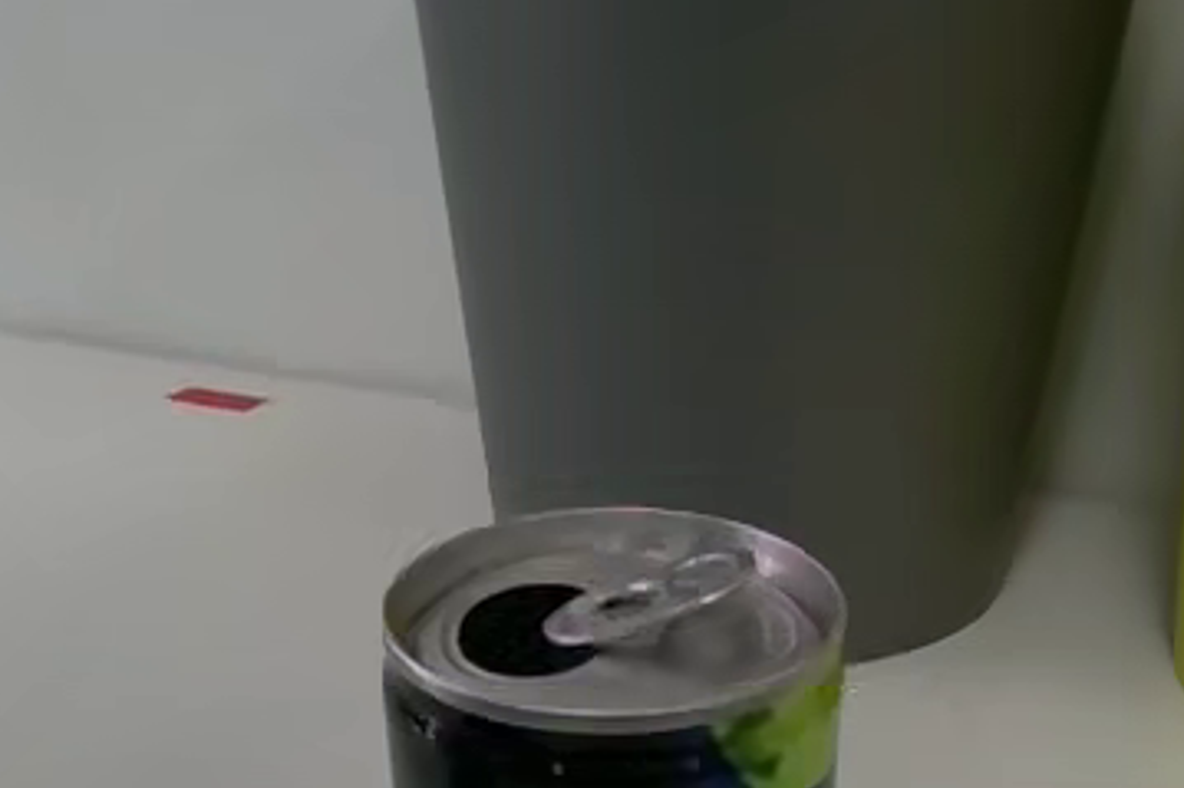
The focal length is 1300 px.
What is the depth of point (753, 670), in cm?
13.0
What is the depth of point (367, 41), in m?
0.514
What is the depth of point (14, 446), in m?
0.509
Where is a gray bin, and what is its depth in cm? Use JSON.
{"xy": [770, 70], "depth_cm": 27.2}
